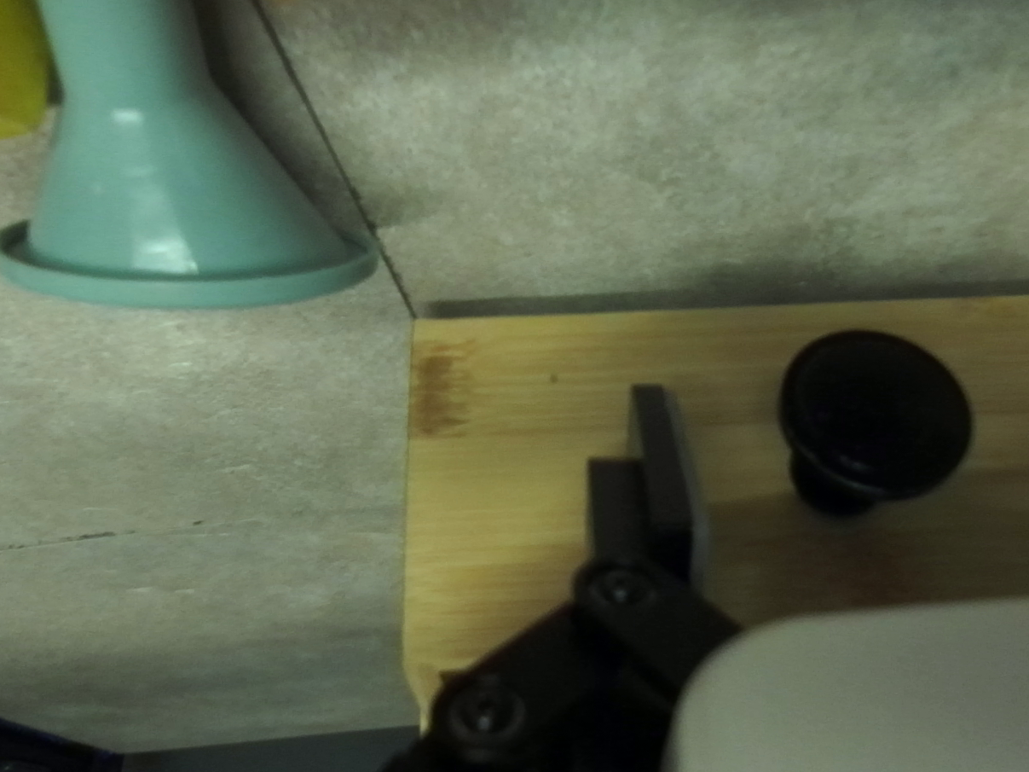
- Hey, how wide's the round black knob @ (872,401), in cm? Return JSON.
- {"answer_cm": 3}
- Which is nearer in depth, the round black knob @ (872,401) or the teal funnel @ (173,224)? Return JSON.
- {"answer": "teal funnel"}
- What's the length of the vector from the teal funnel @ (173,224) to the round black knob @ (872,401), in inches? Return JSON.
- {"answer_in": 5}
